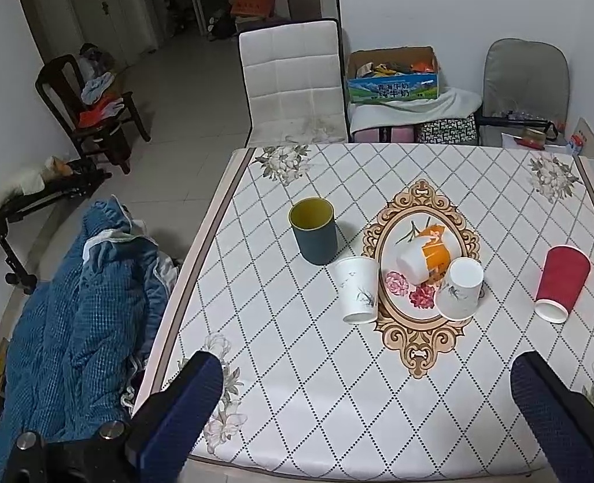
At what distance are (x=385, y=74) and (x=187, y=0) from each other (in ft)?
14.29

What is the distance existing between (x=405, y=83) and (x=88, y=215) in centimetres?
126.3

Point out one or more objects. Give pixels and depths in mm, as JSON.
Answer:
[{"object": "grey chair", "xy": [525, 89], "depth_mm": 1144}, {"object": "dark green cup", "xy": [312, 231], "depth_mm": 549}, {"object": "red cup", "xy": [563, 284], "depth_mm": 433}, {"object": "white paper cup", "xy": [358, 290], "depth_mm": 515}, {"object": "patterned table", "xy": [340, 413], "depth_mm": 461}, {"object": "white chair", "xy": [294, 80], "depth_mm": 1344}]

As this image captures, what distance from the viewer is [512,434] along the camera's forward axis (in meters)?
0.38

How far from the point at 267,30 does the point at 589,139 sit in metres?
1.32

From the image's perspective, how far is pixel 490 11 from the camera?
40.20 inches

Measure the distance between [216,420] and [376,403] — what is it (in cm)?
24.5

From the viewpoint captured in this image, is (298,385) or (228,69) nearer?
(298,385)

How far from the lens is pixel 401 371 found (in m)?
0.48

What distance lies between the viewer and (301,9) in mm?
3475

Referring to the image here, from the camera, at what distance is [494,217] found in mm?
617

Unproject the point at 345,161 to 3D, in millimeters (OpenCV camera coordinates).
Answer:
(106, -183, 790)

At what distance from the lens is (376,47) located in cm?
129.8

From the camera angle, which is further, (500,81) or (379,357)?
(500,81)

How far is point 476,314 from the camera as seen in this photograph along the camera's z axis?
0.51 meters

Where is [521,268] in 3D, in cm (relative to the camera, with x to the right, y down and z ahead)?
(39.4, 4.7, 53.7)

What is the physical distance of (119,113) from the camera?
2.06 m

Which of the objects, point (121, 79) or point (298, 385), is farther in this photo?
point (121, 79)
